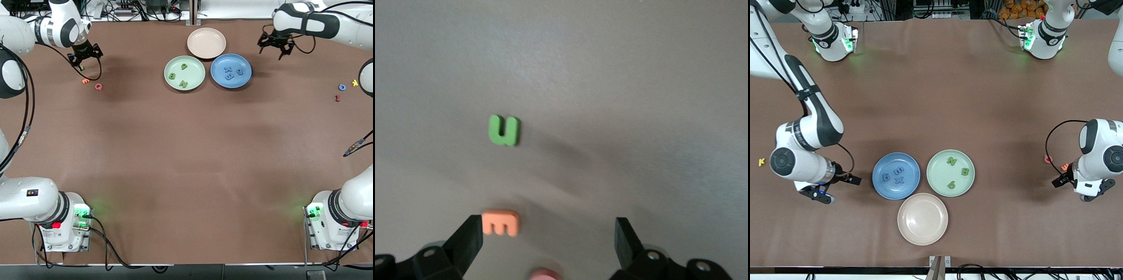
Query: How long would a straight line from the green U-shaped letter @ column 504, row 130 to point column 585, row 64 be?
Result: 3.4 inches.
Query: how far is it point column 574, row 222 to point column 698, row 244
Result: 4.3 inches.
Query: Depth of the green U-shaped letter @ column 504, row 130 from the viewer?
Result: 7.6 inches.
Query: Say whether point column 574, row 222 is located less than 20 inches from the camera that shot this. (yes/no)
Result: Yes.
Query: What distance is there between point column 617, row 135 and point column 723, row 107?
Result: 3.3 inches.
